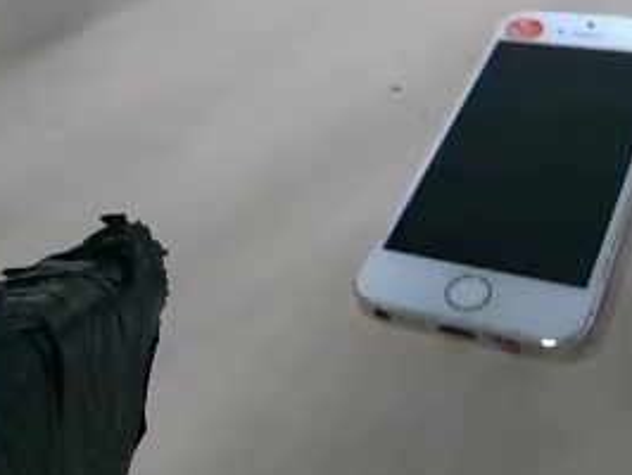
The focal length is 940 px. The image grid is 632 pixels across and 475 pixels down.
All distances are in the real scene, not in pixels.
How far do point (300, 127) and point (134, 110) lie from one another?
0.060 meters

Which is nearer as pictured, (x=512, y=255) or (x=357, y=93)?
(x=512, y=255)

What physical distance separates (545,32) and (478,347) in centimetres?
11.3

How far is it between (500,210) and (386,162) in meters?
0.039

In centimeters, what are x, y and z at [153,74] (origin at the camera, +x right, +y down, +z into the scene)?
(-5.3, -5.4, 31.2)

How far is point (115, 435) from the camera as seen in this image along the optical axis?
0.091m

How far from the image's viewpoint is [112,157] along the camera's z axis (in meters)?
0.284

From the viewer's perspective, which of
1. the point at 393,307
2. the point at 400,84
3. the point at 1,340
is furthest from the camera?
the point at 400,84

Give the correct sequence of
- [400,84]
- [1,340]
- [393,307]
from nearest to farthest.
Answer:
[1,340]
[393,307]
[400,84]

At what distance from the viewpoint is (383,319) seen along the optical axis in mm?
216

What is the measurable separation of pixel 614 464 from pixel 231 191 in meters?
0.128

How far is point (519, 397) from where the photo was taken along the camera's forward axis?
19.3 cm

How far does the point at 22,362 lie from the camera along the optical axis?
0.233 feet

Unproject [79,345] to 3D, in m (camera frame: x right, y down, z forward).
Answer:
(-0.019, 0.009, 0.080)

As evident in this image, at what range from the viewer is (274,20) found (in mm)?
320

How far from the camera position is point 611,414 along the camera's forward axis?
0.185 m

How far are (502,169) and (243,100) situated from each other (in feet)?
0.297

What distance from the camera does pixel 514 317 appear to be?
20.5 cm

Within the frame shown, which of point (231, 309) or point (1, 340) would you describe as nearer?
point (1, 340)

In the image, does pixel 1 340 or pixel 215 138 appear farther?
pixel 215 138

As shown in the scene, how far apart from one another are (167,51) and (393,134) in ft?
0.327

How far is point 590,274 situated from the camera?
20.9 centimetres

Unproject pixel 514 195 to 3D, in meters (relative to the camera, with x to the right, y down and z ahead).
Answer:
(0.050, -0.010, 0.231)
